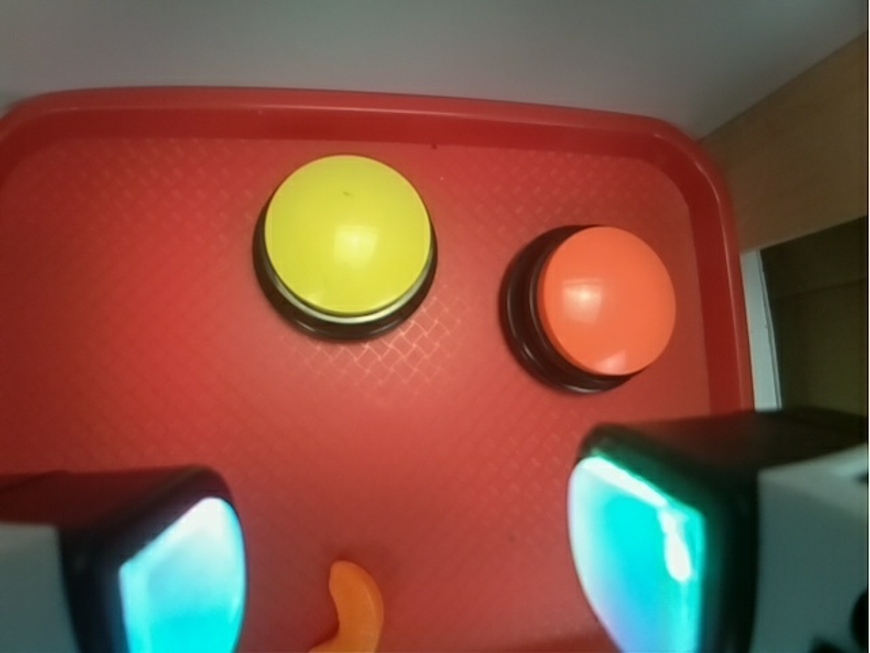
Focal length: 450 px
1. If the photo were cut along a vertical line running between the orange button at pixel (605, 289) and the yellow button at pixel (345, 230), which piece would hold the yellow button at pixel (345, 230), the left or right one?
left
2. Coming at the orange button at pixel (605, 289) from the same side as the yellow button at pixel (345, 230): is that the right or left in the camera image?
left
